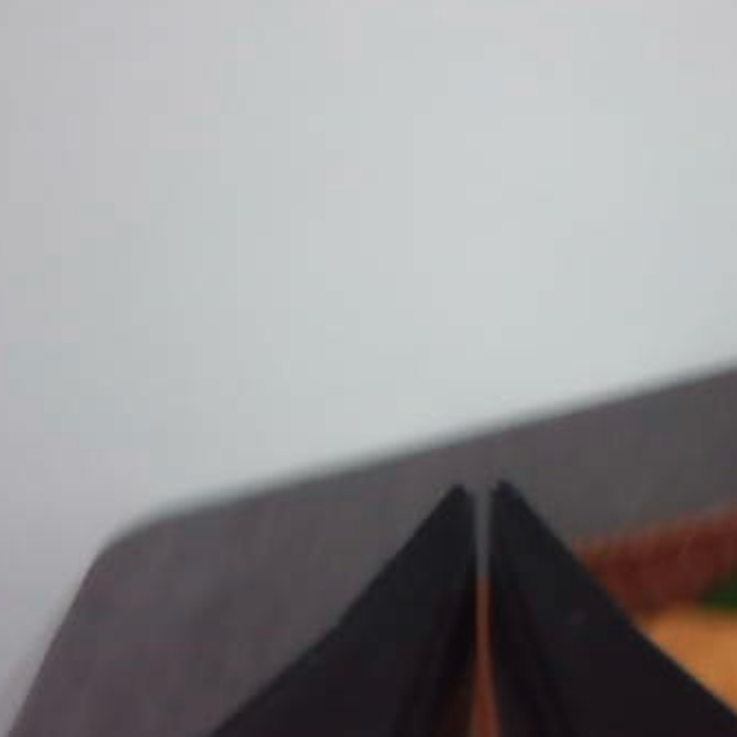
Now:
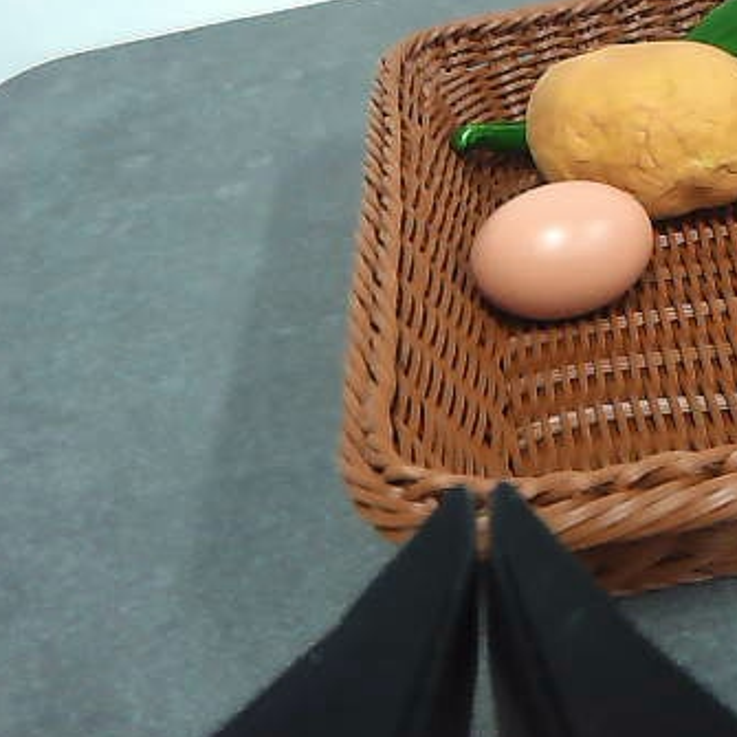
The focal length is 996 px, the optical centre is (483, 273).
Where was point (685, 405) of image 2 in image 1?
out of view
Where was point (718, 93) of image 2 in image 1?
out of view
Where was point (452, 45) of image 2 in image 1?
hidden
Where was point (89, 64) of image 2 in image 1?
[183, 527]
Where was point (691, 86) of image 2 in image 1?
out of view
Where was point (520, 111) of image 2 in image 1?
hidden
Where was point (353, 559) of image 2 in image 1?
out of view
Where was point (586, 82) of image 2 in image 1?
hidden
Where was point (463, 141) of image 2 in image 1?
hidden
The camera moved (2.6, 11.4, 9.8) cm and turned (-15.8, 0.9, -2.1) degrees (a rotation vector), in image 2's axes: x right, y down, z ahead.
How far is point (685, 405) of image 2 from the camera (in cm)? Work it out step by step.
Match in image 1: out of view, so can't triangulate
Estimated depth ≈ 28.8 cm
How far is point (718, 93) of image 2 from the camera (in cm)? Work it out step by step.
Match in image 1: out of view, so can't triangulate
Estimated depth ≈ 33.2 cm
